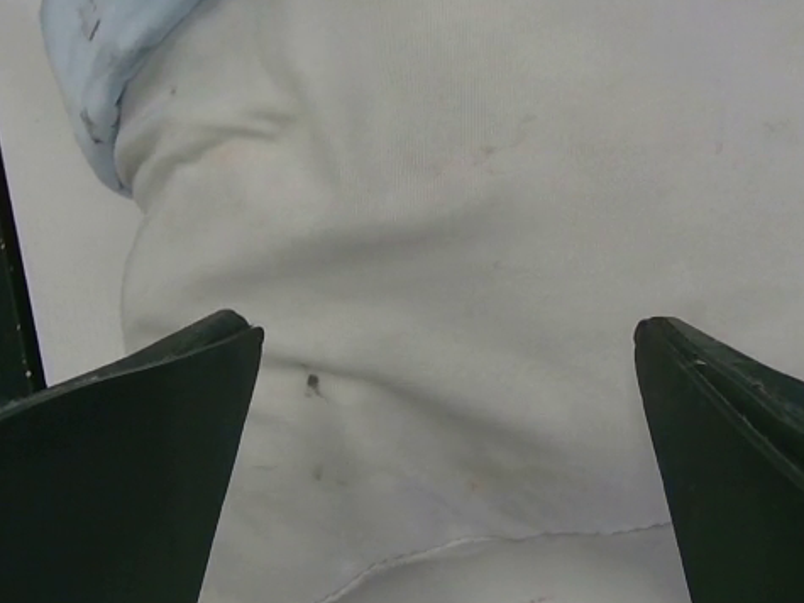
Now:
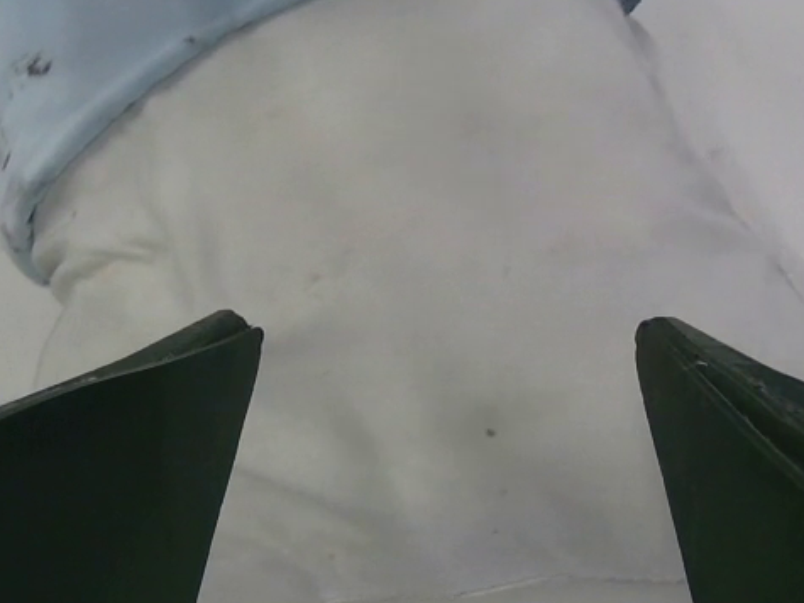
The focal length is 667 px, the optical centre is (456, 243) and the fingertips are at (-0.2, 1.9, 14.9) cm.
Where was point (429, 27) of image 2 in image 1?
out of view
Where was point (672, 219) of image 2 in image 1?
out of view
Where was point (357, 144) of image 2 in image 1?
out of view
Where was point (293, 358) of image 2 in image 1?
[459, 244]
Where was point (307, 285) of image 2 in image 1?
[479, 158]
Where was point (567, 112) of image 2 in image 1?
out of view
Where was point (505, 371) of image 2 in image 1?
[709, 264]
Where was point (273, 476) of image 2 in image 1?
[414, 388]
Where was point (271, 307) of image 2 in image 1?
[435, 184]
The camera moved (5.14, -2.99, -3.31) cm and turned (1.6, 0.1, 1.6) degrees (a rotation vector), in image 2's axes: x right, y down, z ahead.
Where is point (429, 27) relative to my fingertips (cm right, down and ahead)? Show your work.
In image 1: out of view, so can't triangulate
Estimated depth ≈ 21.7 cm
Right of the camera = (x - centre x) · depth / focal length = (429 - 456) · 21.7 / 667 = -0.9 cm
Down from the camera = (y - centre y) · depth / focal length = (27 - 243) · 21.7 / 667 = -7.0 cm
From the fingertips = (right, down, depth) - fingertips = (-0.9, -7.0, 21.7) - (-0.2, 1.9, 14.9) = (-0.7, -8.9, 6.8) cm
Between the fingers? no
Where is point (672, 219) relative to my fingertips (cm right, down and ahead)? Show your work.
In image 1: out of view, so can't triangulate
Estimated depth ≈ 21.8 cm
Right of the camera = (x - centre x) · depth / focal length = (672 - 456) · 21.8 / 667 = 7.1 cm
Down from the camera = (y - centre y) · depth / focal length = (219 - 243) · 21.8 / 667 = -0.8 cm
From the fingertips = (right, down, depth) - fingertips = (7.1, -0.8, 21.8) - (-0.2, 1.9, 14.9) = (7.3, -2.7, 6.9) cm
Between the fingers? no
